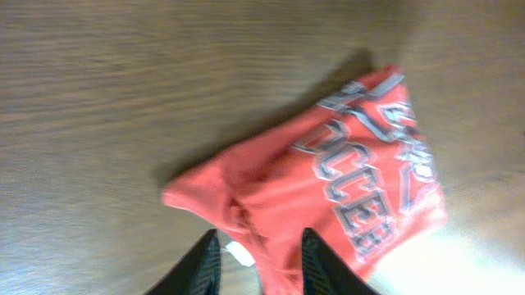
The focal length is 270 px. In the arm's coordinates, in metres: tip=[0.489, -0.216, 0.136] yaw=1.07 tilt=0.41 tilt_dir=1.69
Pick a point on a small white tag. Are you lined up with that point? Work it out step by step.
Small white tag: pixel (234, 247)
Spot straight below the gripper: (206, 151)
Gap right in the picture ~ 0.023 m
Gap up in the picture ~ -0.098 m
Picture right, in the arm's axes = (cos(yaw), sin(yaw)) = (cos(1.07), sin(1.07)) = (0.480, 0.877)
Picture up, in the arm's axes = (-sin(yaw), cos(yaw)) = (-0.877, 0.480)
Move = gap right * picture right + gap up * picture up = 0.023 * (0.480, 0.877) + (-0.098) * (-0.877, 0.480) = (0.097, -0.027) m
New position = tip + move = (0.489, -0.216) + (0.097, -0.027) = (0.586, -0.243) m
Distance to move = sqrt(0.097**2 + (-0.027)**2) = 0.101 m
Lined up (within 0.02 m)? 0.101 >= 0.02, so no
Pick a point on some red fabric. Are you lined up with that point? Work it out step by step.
Red fabric: pixel (362, 195)
Spot straight below the gripper: (206, 151)
Gap right in the picture ~ 0.138 m
Gap up in the picture ~ -0.044 m
Picture right, in the arm's axes = (cos(yaw), sin(yaw)) = (cos(1.07), sin(1.07)) = (0.480, 0.877)
Picture up, in the arm's axes = (-sin(yaw), cos(yaw)) = (-0.877, 0.480)
Move = gap right * picture right + gap up * picture up = 0.138 * (0.480, 0.877) + (-0.044) * (-0.877, 0.480) = (0.105, 0.100) m
New position = tip + move = (0.489, -0.216) + (0.105, 0.100) = (0.594, -0.116) m
Distance to move = sqrt(0.105**2 + 0.100**2) = 0.145 m
Lined up (within 0.02 m)? 0.145 >= 0.02, so no
